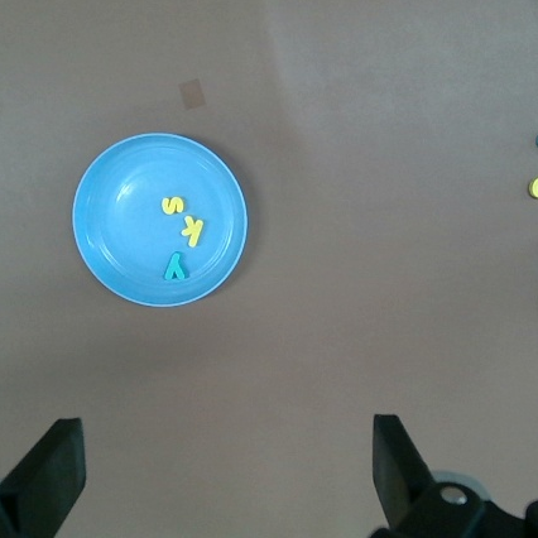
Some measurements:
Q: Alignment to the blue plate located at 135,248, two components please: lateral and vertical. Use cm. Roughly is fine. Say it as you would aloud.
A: left fourteen centimetres, up two centimetres
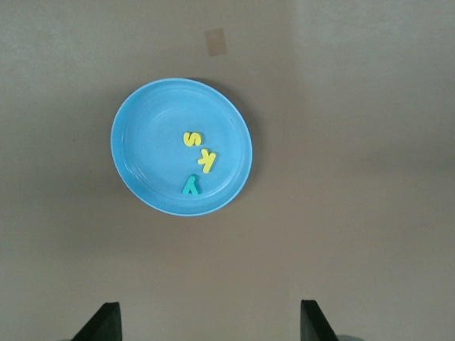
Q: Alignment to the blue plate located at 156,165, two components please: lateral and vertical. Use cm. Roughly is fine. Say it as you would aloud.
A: left ten centimetres, up eight centimetres
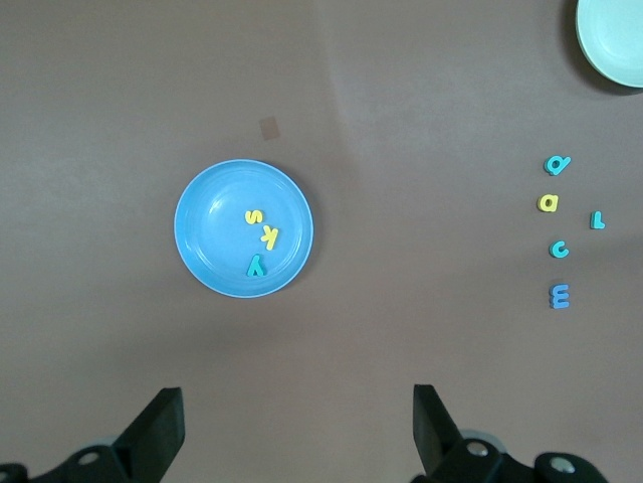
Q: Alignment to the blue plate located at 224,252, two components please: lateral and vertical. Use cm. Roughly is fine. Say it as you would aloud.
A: left fourteen centimetres, up two centimetres
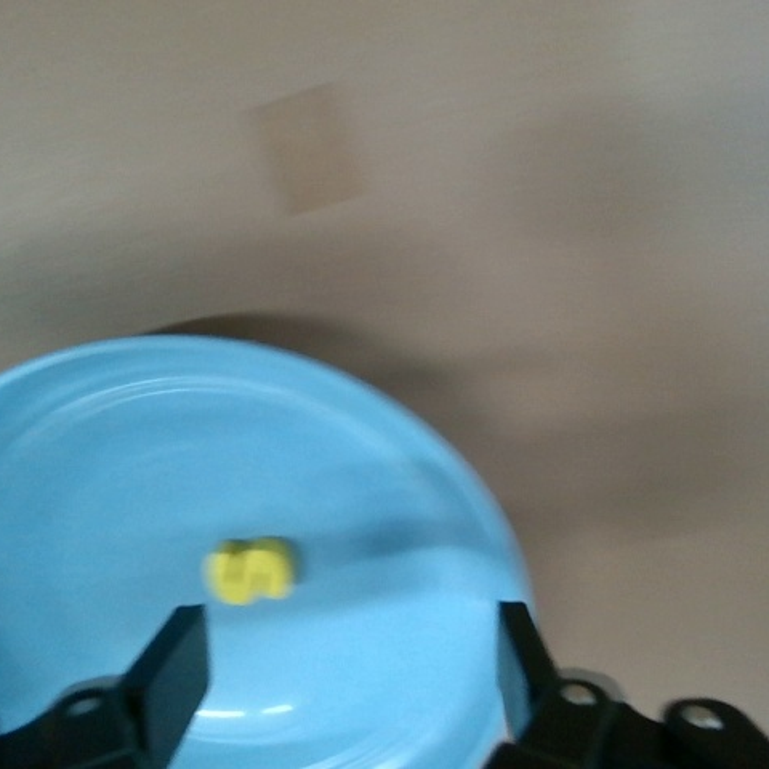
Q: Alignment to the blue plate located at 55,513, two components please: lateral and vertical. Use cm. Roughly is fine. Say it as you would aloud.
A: left ten centimetres, up two centimetres
